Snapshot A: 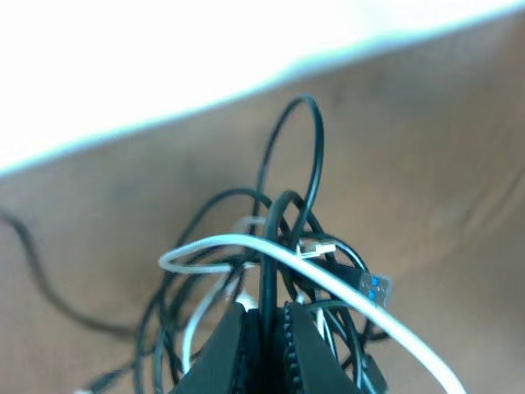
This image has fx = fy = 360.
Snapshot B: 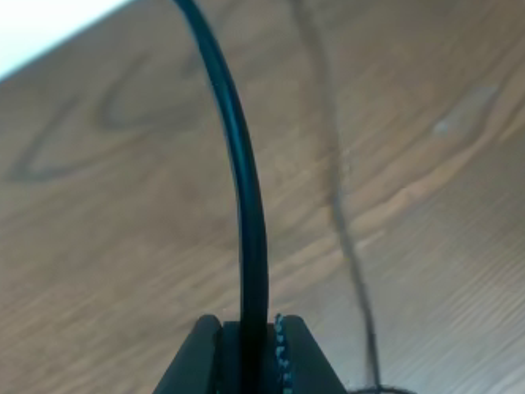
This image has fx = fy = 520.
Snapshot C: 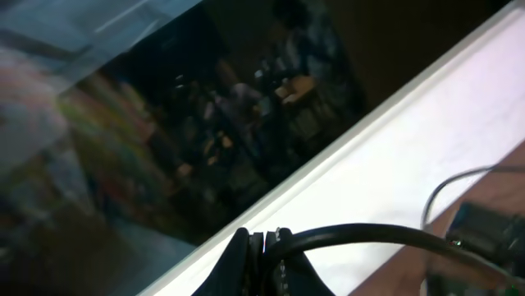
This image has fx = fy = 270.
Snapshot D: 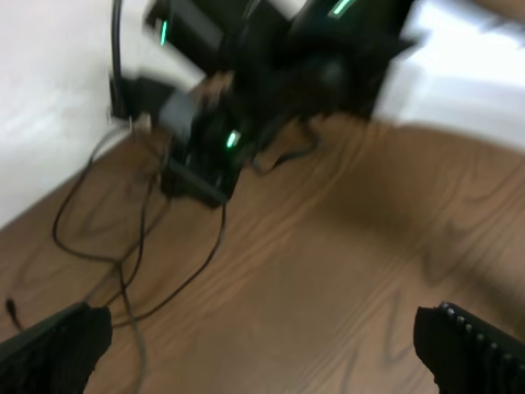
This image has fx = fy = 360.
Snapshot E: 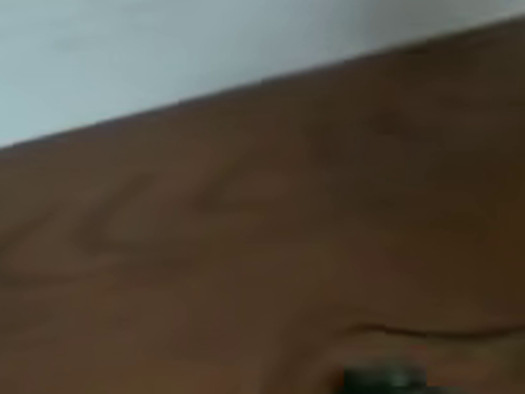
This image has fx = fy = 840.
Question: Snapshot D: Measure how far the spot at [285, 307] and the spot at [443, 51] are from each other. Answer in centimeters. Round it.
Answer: 42 cm

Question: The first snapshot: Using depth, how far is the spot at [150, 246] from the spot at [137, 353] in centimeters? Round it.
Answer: 11 cm

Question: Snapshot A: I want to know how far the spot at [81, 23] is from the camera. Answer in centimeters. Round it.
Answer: 36 cm

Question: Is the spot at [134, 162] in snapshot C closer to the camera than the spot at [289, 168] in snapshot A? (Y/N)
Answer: N

